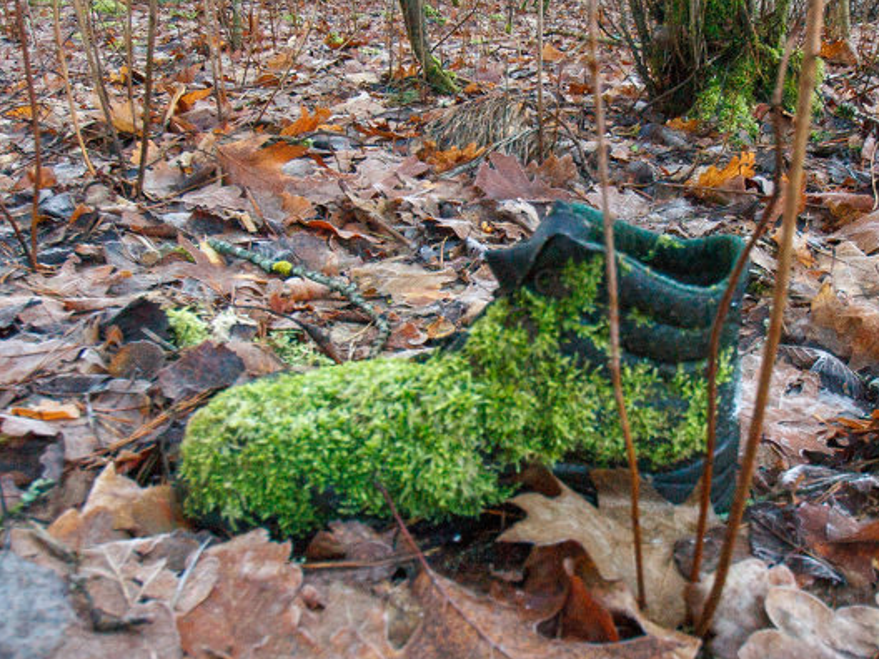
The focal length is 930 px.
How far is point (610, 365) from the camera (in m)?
0.447
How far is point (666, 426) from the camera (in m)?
0.468
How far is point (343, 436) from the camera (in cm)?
45.7
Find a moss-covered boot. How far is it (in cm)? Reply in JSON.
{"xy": [486, 396], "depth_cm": 47.1}
